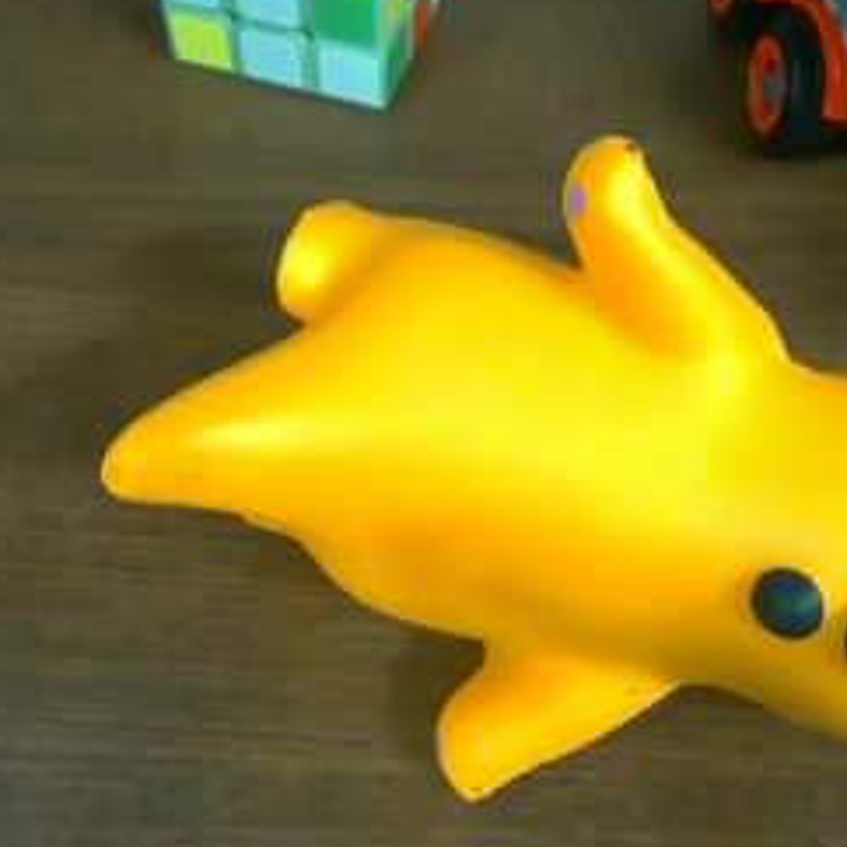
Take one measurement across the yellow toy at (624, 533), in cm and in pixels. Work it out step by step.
True size: about 8.4 cm
Endpoints: (438, 755), (782, 345)
Size in pixels = sqrt((782 - 438)^2 + (755 - 345)^2) = 535 px
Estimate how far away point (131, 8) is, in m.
0.30
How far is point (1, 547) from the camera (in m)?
0.21
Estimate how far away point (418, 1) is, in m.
0.28
